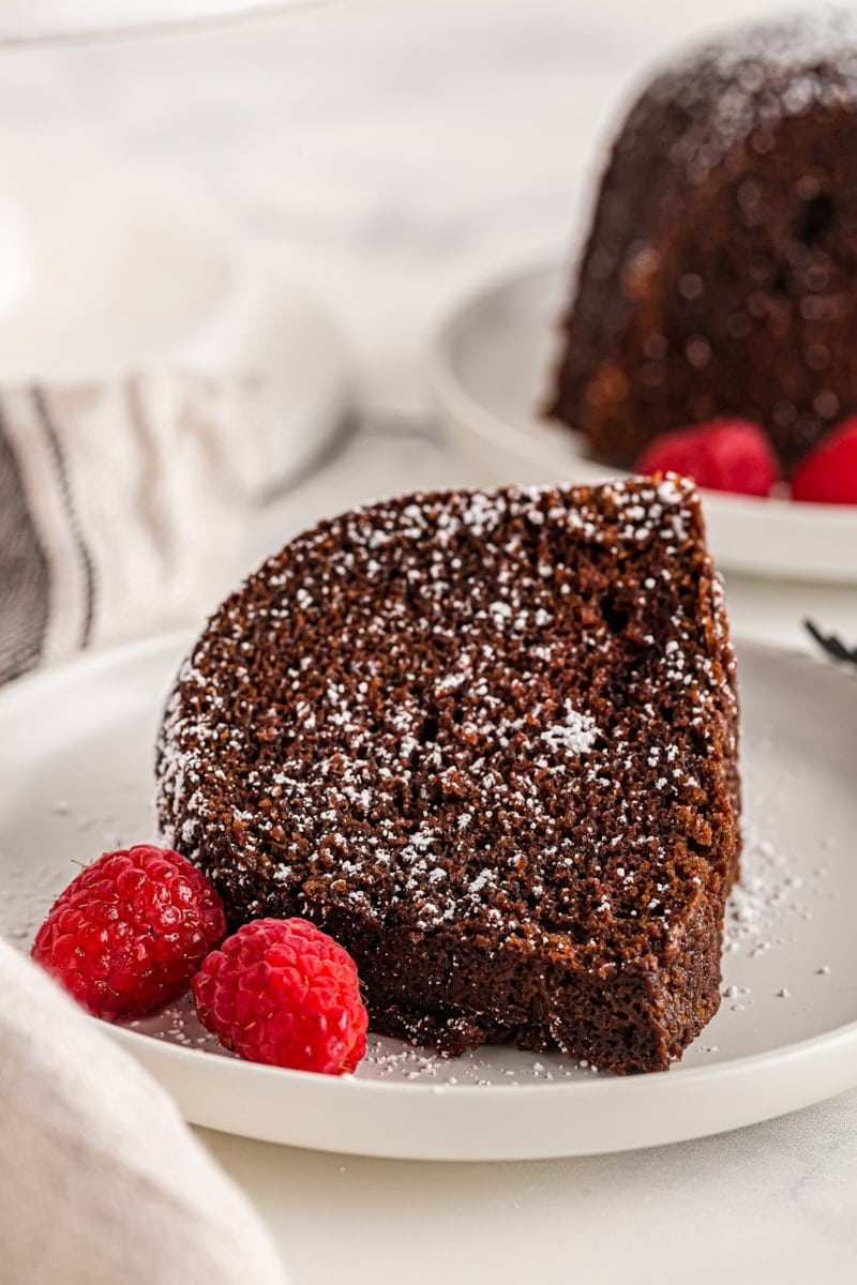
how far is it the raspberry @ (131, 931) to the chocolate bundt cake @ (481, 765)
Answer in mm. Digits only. 58
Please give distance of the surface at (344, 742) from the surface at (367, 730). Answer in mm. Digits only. 4
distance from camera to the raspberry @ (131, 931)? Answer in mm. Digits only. 376
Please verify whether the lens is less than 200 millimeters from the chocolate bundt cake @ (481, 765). no
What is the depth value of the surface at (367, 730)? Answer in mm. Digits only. 405
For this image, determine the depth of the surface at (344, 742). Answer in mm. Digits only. 404
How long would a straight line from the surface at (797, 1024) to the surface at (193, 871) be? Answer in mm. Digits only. 86
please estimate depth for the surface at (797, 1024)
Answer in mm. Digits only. 378
